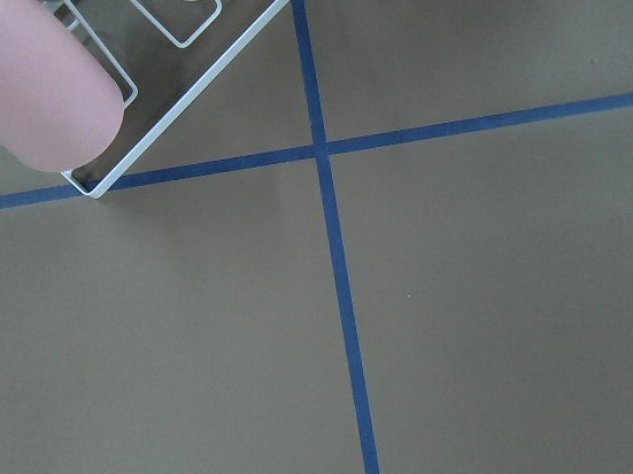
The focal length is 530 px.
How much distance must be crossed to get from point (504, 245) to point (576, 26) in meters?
0.170

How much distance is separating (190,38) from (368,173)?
0.166 m

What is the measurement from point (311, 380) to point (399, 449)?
77 mm

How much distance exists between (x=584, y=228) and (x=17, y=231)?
411 mm

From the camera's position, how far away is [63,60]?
288 millimetres

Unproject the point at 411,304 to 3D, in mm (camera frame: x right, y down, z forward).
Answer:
(68, 48, 380)

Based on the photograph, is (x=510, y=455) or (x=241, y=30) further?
(x=241, y=30)

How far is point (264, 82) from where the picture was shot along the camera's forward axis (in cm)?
39.9

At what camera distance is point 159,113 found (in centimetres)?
39.8

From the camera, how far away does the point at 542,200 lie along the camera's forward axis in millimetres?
384

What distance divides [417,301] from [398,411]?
7.8 cm

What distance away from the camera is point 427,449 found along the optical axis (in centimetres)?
36.9

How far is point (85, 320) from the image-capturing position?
386 mm

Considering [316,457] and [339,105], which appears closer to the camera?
[316,457]

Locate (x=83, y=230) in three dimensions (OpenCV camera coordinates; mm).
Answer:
(-172, -5, 392)

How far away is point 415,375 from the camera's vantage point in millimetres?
375

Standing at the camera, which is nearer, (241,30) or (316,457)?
(316,457)

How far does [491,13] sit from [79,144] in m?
0.302

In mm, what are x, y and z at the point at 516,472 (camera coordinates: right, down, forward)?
(138, 162, 366)

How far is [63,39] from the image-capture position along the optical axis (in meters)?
0.288

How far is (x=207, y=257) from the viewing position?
0.388m
